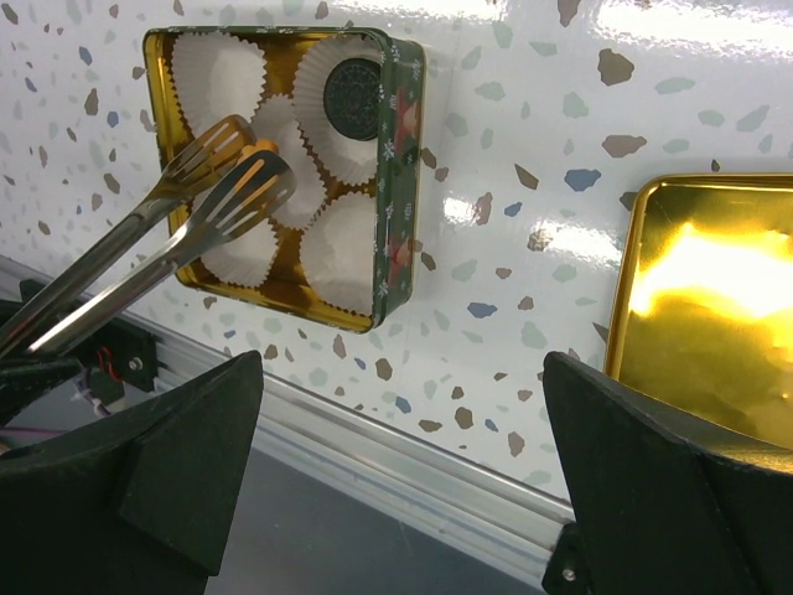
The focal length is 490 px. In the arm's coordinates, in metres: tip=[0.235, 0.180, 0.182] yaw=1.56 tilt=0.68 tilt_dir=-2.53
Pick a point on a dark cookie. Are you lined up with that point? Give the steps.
Dark cookie: at (356, 87)
Where the gripper would land if it went straight down: (526, 249)
Error right in the image ~ -0.101 m
Error up in the image ~ 0.092 m
Image right, in the arm's axes = (cos(yaw), sin(yaw)) = (cos(1.56), sin(1.56)) = (0.011, 1.000)
Image up, in the arm's axes = (-sin(yaw), cos(yaw)) = (-1.000, 0.011)
Move = error right * image right + error up * image up = -0.101 * (0.011, 1.000) + 0.092 * (-1.000, 0.011) = (-0.093, -0.100) m
Goal = tip + move = (0.235, 0.180) + (-0.093, -0.100) = (0.142, 0.080) m
Length of the move = sqrt((-0.093)**2 + (-0.100)**2) = 0.137 m
Lined up (within 0.02 m)? 0.137 >= 0.02, so no
